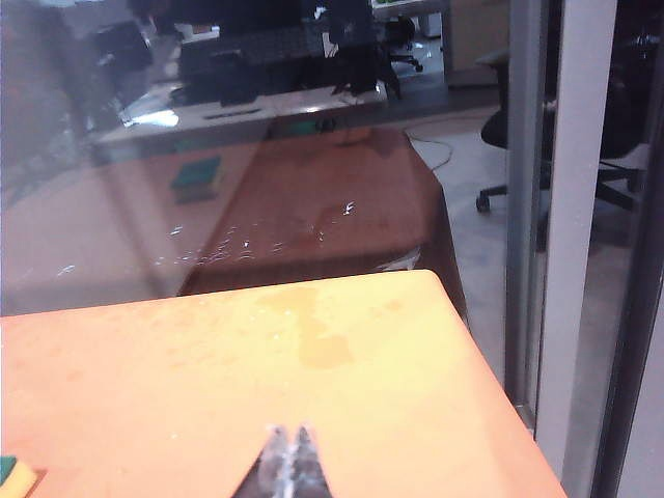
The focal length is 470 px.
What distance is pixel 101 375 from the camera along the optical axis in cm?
41.7

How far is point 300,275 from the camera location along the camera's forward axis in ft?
1.719

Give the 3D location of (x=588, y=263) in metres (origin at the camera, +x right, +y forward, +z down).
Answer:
(0.227, 0.429, 0.014)

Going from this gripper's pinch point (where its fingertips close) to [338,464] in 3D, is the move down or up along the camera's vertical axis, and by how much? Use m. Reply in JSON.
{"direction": "down", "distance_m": 0.103}

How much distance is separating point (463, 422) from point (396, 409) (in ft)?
0.151

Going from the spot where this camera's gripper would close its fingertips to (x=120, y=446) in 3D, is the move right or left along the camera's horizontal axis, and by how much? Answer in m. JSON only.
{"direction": "left", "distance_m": 0.149}

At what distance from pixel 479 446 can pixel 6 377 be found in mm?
415

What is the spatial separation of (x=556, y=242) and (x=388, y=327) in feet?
0.547

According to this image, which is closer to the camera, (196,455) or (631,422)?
(196,455)

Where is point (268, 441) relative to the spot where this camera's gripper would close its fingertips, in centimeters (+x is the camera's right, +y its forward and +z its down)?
(-4.0, 23.4, 9.8)

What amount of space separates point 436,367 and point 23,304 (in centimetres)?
48.5

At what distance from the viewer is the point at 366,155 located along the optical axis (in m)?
0.831

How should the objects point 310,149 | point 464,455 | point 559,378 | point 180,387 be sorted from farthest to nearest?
point 310,149 > point 559,378 > point 180,387 > point 464,455

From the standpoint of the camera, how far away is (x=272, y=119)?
3.307ft

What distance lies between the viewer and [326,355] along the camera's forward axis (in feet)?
1.300

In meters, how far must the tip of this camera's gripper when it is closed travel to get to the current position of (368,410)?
0.258

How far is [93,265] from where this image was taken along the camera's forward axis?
0.615 meters

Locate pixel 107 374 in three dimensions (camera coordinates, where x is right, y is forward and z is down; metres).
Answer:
(-0.203, 0.417, 0.111)

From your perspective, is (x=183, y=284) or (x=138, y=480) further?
(x=183, y=284)

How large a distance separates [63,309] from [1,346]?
70 millimetres

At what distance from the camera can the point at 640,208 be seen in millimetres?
450

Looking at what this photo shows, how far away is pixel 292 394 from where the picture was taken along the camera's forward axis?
1.192 feet

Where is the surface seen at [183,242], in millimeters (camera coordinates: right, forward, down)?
(-208, 635, -7)

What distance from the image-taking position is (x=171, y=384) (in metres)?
0.393

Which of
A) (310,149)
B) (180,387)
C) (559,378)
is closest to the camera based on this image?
(180,387)

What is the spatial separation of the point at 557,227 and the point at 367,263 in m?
0.201

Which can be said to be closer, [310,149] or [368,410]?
[368,410]
